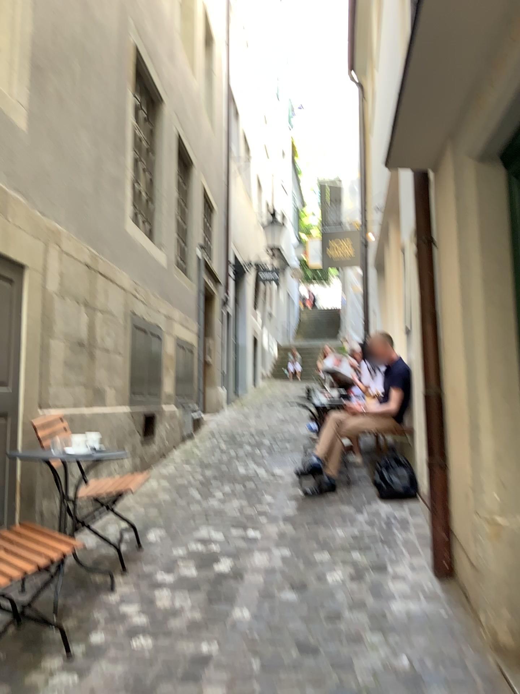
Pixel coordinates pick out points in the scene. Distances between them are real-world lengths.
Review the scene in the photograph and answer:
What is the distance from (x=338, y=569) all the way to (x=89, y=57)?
3942mm

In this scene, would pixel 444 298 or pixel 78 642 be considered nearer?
pixel 78 642

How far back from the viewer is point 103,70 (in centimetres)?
455

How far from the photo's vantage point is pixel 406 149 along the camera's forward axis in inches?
116

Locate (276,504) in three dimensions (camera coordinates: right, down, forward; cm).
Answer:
(13, 131, 477)

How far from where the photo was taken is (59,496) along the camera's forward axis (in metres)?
2.98

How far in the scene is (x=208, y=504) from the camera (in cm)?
474

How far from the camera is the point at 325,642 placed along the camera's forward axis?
8.28ft

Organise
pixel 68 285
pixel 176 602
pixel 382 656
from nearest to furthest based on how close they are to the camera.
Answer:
pixel 382 656 → pixel 176 602 → pixel 68 285

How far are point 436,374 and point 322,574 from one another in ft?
4.26

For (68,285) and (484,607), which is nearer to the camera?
(484,607)

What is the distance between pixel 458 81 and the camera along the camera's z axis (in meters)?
2.35

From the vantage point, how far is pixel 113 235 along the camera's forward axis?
4875 millimetres

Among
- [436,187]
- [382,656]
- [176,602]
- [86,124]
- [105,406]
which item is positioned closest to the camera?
[382,656]

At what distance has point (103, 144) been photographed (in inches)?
182

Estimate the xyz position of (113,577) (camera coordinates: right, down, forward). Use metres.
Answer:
(-0.82, 1.29, 3.19)

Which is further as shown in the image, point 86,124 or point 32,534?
point 86,124

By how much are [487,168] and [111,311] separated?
10.6 feet

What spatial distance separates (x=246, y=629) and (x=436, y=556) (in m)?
1.14

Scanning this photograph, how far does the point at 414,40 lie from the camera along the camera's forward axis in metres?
2.11

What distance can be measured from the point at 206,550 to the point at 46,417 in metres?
1.38

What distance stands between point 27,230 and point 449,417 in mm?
2602

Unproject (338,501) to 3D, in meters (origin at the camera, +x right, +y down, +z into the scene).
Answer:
(0.63, 1.28, 4.73)
